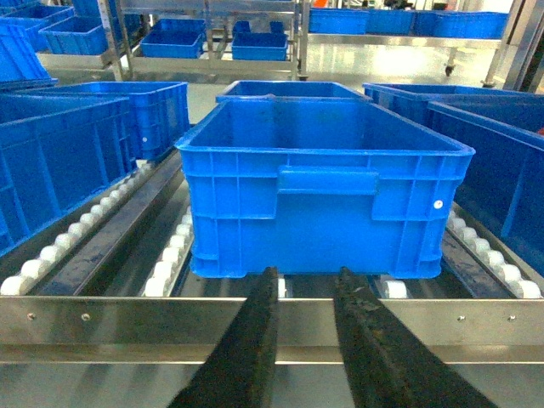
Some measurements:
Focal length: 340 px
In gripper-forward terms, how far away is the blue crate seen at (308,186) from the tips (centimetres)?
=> roughly 24.1 centimeters
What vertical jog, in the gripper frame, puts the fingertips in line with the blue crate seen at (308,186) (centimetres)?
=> down 8.5 centimeters
